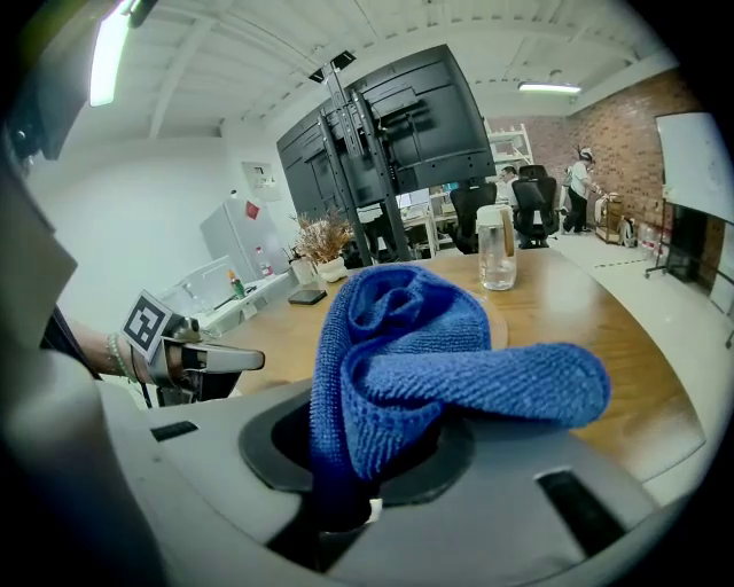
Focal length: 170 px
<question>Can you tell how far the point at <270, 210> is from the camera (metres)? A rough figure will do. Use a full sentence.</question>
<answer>The distance between the lens and the point at <270, 210> is 2.0 m.</answer>
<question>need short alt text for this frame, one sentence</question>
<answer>A fisheye view of a gripper at a wooden table in an office, with a crumpled blue towel up front.</answer>
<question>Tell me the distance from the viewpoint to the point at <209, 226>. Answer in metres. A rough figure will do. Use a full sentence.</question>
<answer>The point at <209, 226> is at a depth of 1.3 m.</answer>
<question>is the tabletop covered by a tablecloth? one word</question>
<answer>No</answer>
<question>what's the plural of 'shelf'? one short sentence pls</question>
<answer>The plural of 'shelf' is 'shelves'.</answer>
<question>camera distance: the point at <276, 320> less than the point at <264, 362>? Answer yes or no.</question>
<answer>no</answer>
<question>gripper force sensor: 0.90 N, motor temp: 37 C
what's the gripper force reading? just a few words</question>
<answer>0.90 N</answer>
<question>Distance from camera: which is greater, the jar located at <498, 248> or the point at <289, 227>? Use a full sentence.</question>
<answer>Between the jar located at <498, 248> and the point at <289, 227>, the greater distance from the camera belongs to the point at <289, 227>.</answer>
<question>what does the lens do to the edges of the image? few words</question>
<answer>Fisheye curvature with dark, vignetted corners</answer>
